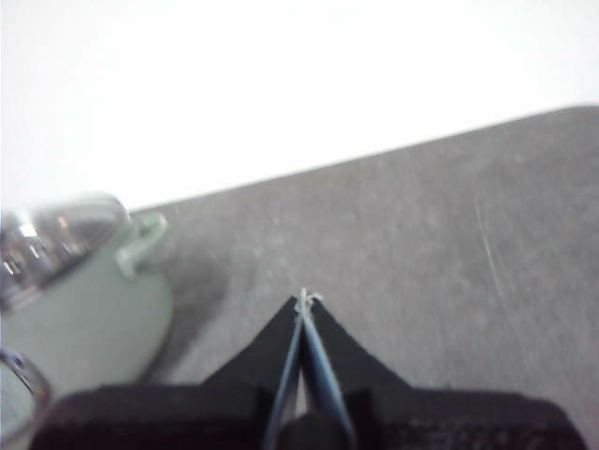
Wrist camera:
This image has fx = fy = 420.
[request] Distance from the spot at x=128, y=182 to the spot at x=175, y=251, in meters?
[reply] 0.256 m
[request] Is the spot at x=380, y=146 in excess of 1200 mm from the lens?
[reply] no
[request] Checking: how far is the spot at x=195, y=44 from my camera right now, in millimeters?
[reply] 688 mm
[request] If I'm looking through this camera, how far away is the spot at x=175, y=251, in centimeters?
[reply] 63.5 cm
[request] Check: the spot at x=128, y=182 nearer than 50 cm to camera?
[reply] no
